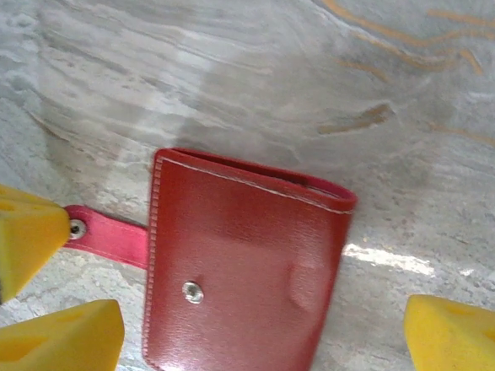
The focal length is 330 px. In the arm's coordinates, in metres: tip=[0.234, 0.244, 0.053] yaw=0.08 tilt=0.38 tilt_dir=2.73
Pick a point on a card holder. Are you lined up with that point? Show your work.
Card holder: at (243, 274)
Spot straight below the gripper: (286, 272)
Gap right in the image ≈ -0.016 m
Gap up in the image ≈ -0.005 m
Image right, in the arm's axes = (cos(yaw), sin(yaw)) = (cos(0.08), sin(0.08)) = (0.997, 0.080)
Image up, in the arm's axes = (-sin(yaw), cos(yaw)) = (-0.080, 0.997)
Move = gap right · image right + gap up · image up = -0.016 · (0.997, 0.080) + (-0.005) · (-0.080, 0.997) = (-0.016, -0.006) m
Target = tip + move = (0.234, 0.244) + (-0.016, -0.006) = (0.218, 0.238) m
Length of the move = √((-0.016)² + (-0.006)²) = 0.017 m
Lined up (within 0.02 m)? 0.017 < 0.02, so yes
